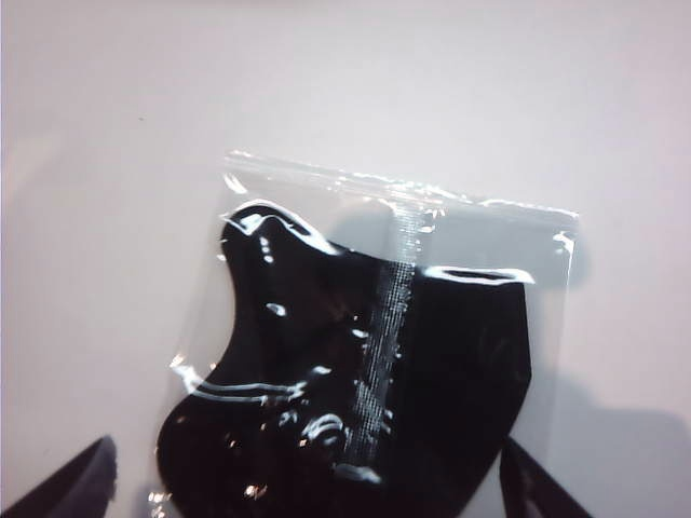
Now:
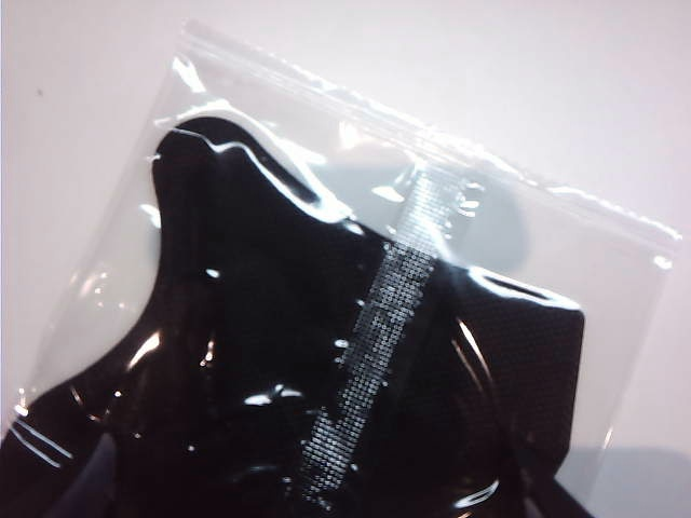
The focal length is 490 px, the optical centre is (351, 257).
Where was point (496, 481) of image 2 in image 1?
on the gripper
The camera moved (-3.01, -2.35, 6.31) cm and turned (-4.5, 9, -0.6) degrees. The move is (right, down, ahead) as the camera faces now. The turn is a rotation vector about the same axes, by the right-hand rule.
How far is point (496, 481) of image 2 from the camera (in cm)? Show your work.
Match in image 1: it moves with the camera, so can't triangulate
Depth ≈ 9.2 cm
